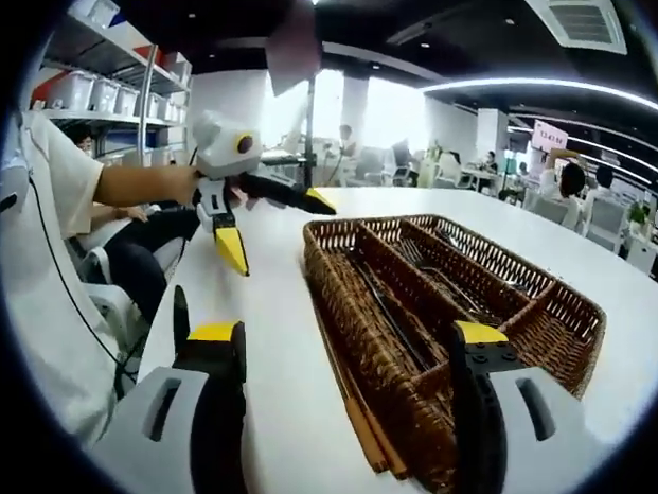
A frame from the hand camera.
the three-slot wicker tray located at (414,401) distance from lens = 3.5 inches.
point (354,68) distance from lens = 128.3 inches.
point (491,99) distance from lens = 123.3 inches.
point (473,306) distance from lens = 8.2 inches.
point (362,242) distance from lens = 12.7 inches.
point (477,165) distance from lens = 127.6 inches.
